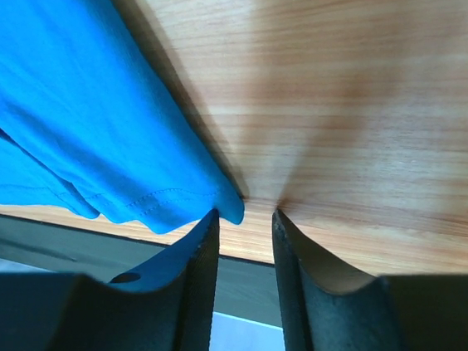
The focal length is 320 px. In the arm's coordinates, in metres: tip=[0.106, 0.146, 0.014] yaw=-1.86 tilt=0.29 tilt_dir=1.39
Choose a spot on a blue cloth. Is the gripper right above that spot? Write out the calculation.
Blue cloth: at (89, 135)
Where the gripper would land: (247, 214)
Gap right in the picture ~ -0.065 m
Gap up in the picture ~ 0.039 m
Picture right, in the arm's axes = (cos(yaw), sin(yaw)) = (cos(-1.86), sin(-1.86)) = (-0.285, -0.958)
Picture up, in the arm's axes = (-sin(yaw), cos(yaw)) = (0.958, -0.285)
Move = gap right * picture right + gap up * picture up = -0.065 * (-0.285, -0.958) + 0.039 * (0.958, -0.285) = (0.056, 0.051) m
Target = tip + move = (0.106, 0.146) + (0.056, 0.051) = (0.162, 0.197) m
Distance to move = sqrt(0.056**2 + 0.051**2) = 0.076 m
Lined up (within 0.02 m)? 0.076 >= 0.02, so no
